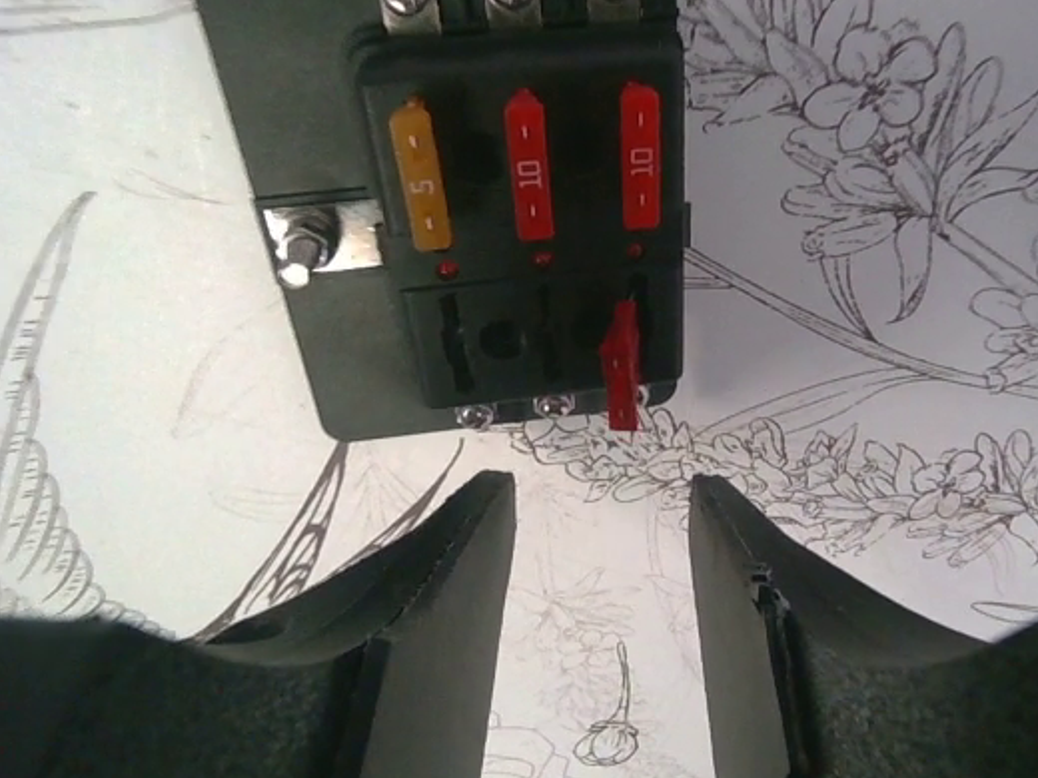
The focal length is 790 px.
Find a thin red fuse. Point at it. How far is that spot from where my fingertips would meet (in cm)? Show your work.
Where the fingertips would meet: at (583, 490), depth ≈ 14.9 cm
Thin red fuse: at (523, 112), depth ≈ 10.3 cm
Forward = object depth - fingertip depth = 10.3 - 14.9 = -4.6 cm
Right of the fingertips ≈ -0.6 cm
Down from the fingertips ≈ -5.5 cm
Distance = √(forward² + right² + down²) = √((-4.6)² + (-0.6)² + (-5.5)²) = 7.2 cm
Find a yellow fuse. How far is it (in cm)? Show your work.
Location: (410, 122)
Opposite edges: (406, 104), (436, 251)
Size in pixels = √((436 - 406)² + (251 - 104)²) = 150 px
Physical size ≈ 2.0 cm
Distance from the camera = focal length · physical size / size in pixels = 790 · 2.0 / 150 = 10.5 cm
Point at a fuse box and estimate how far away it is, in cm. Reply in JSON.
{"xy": [454, 106], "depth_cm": 11.0}
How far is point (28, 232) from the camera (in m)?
0.13
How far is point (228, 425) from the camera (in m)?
0.15
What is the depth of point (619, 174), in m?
0.12
